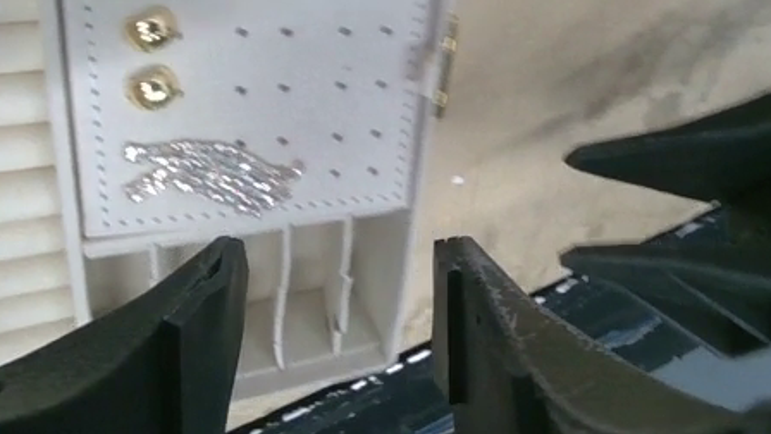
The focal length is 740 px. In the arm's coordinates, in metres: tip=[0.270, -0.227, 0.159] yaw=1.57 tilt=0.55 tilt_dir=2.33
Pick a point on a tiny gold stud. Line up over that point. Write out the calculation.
Tiny gold stud: at (150, 90)
Going straight down, the gripper lands at: (257, 114)
Gap right in the picture ≈ -0.027 m
Gap up in the picture ≈ 0.012 m
Picture right, in the arm's axes = (cos(yaw), sin(yaw)) = (cos(1.57), sin(1.57)) = (0.001, 1.000)
Picture up, in the arm's axes = (-sin(yaw), cos(yaw)) = (-1.000, 0.001)
Move = gap right * picture right + gap up * picture up = -0.027 * (0.001, 1.000) + 0.012 * (-1.000, 0.001) = (-0.012, -0.027) m
Target = tip + move = (0.270, -0.227) + (-0.012, -0.027) = (0.258, -0.254) m
Length of the move = sqrt((-0.012)^2 + (-0.027)^2) = 0.030 m
Lined up before the move (within 0.02 m)? 0.030 >= 0.02, so no
